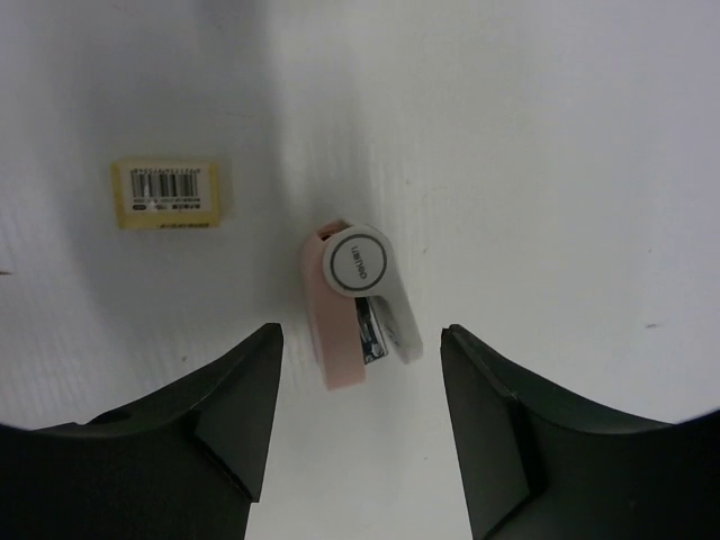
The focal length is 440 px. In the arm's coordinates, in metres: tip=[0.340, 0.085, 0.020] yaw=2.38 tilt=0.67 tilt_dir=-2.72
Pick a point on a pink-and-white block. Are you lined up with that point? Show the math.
Pink-and-white block: pixel (349, 303)
Going straight down, the gripper lands at: (347, 323)
Error right in the image ≈ 0.001 m
Error up in the image ≈ 0.008 m
Image right, in the arm's axes = (cos(yaw), sin(yaw)) = (cos(2.38), sin(2.38)) = (-0.724, 0.690)
Image up, in the arm's axes = (-sin(yaw), cos(yaw)) = (-0.690, -0.724)
Move = error right × image right + error up × image up = 0.001 × (-0.724, 0.690) + 0.008 × (-0.690, -0.724) = (-0.006, -0.005) m
New position = tip + move = (0.340, 0.085) + (-0.006, -0.005) = (0.334, 0.080) m
Distance to move = √((-0.006)² + (-0.005)²) = 0.008 m
Lined up (within 0.02 m)? 0.008 < 0.02, so yes
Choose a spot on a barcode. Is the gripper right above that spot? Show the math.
Barcode: pixel (168, 192)
Going straight down, the gripper lands at: (347, 323)
Error right in the image ≈ -0.058 m
Error up in the image ≈ 0.049 m
Image right, in the arm's axes = (cos(yaw), sin(yaw)) = (cos(2.38), sin(2.38)) = (-0.724, 0.690)
Image up, in the arm's axes = (-sin(yaw), cos(yaw)) = (-0.690, -0.724)
Move = error right × image right + error up × image up = -0.058 × (-0.724, 0.690) + 0.049 × (-0.690, -0.724) = (0.008, -0.075) m
New position = tip + move = (0.340, 0.085) + (0.008, -0.075) = (0.348, 0.010) m
Distance to move = √(0.008² + (-0.075)²) = 0.075 m
Lined up (within 0.02 m)? 0.075 ≥ 0.02, so no
